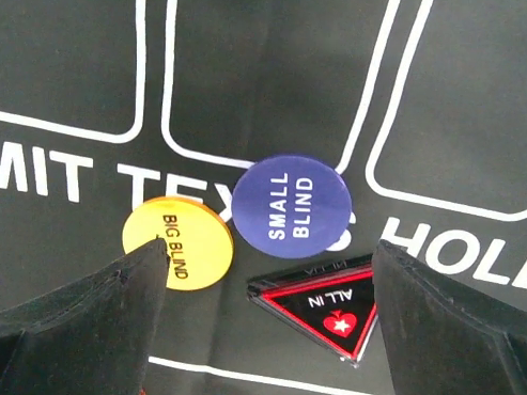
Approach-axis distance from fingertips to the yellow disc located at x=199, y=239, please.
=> 0.8 in
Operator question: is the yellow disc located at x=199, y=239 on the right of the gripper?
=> no
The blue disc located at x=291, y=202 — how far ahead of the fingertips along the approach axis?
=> 1.0 in
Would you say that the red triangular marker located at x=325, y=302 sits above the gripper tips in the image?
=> no
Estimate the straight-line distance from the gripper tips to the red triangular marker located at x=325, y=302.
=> 2.1 in
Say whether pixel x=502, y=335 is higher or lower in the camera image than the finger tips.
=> lower
